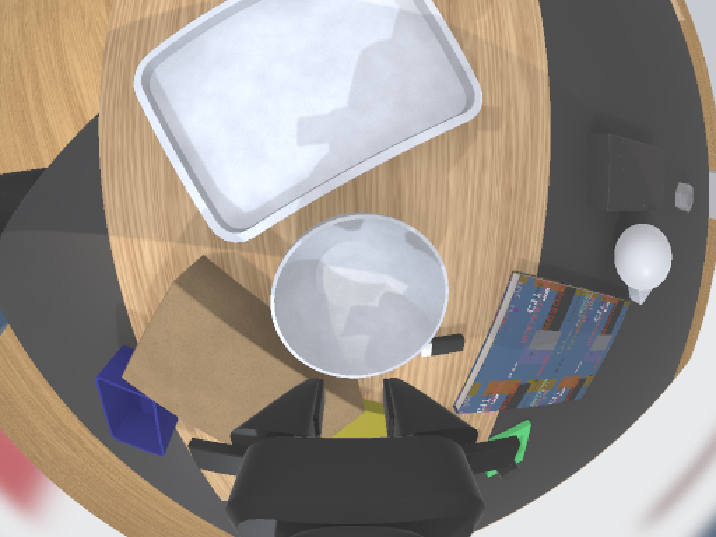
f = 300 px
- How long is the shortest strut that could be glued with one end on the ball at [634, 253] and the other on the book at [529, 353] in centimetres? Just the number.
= 2.6
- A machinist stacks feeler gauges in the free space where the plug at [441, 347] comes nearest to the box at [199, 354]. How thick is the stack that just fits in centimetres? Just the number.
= 5.6
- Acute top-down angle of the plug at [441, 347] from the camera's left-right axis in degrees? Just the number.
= 1
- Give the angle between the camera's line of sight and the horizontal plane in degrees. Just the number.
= 69
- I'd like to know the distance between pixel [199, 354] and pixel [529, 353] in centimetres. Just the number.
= 29.1
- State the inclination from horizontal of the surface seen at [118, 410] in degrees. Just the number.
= 90
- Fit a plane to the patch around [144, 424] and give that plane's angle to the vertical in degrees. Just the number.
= 0
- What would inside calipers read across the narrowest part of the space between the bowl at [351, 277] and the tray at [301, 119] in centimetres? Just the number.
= 1.7
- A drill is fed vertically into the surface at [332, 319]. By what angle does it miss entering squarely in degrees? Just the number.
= 46
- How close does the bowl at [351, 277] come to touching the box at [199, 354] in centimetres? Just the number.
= 0.7
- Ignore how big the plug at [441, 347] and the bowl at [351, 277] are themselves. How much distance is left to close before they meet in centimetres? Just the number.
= 4.0
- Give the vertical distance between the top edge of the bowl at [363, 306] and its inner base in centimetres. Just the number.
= 5.0
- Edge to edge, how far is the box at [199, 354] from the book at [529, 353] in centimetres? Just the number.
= 11.8
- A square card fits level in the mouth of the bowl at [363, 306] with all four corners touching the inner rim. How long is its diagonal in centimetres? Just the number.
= 10.0
